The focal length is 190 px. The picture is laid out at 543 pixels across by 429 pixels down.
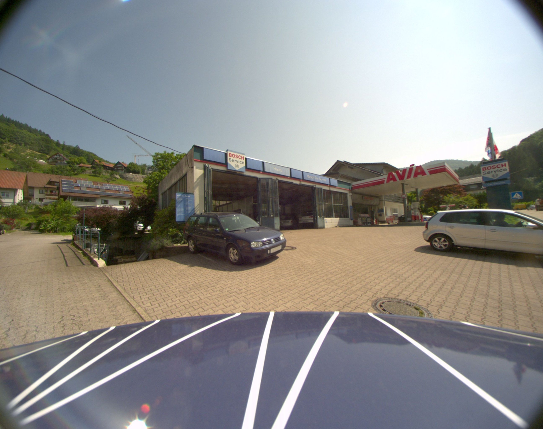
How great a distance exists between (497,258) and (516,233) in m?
1.22

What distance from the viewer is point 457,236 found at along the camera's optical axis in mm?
6239

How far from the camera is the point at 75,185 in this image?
50.9 metres

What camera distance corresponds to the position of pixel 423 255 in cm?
681

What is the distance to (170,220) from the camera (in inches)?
405

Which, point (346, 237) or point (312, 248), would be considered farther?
point (346, 237)

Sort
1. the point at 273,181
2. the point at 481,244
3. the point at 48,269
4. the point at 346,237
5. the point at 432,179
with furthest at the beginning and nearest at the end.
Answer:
the point at 432,179
the point at 273,181
the point at 346,237
the point at 48,269
the point at 481,244

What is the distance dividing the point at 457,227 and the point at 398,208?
30792mm

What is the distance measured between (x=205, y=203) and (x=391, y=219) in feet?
90.9

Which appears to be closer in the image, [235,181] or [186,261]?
[186,261]

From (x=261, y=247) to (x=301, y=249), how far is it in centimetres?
301

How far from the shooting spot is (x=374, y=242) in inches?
369

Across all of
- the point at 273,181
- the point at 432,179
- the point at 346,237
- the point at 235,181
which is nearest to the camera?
the point at 346,237

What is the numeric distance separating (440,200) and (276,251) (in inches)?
2050

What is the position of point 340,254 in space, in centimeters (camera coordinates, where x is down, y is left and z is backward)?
(137, -248, -693)

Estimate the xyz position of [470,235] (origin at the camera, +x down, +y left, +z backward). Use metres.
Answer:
(0.60, -6.23, -6.01)

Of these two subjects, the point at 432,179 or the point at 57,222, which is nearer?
the point at 432,179

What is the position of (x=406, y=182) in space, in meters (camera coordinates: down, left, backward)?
(-3.21, -12.59, -17.96)

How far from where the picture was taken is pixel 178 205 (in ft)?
31.2

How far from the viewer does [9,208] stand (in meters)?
35.5

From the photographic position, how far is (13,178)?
45938mm

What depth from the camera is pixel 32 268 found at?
6432 millimetres

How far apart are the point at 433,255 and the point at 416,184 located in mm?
16107
